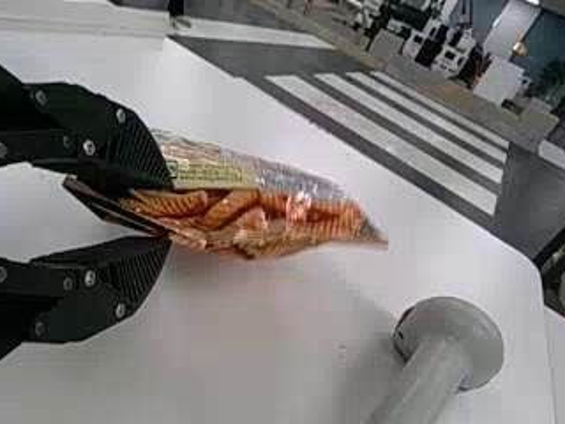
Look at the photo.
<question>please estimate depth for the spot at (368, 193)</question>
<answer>Approximately 0.523 m.</answer>
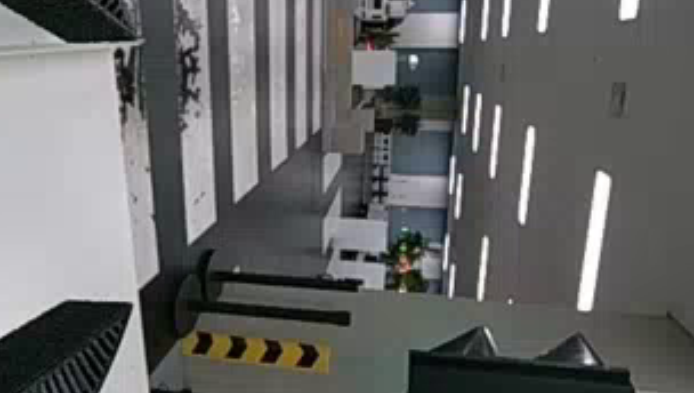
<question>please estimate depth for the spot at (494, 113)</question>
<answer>Approximately 8.994 m.</answer>
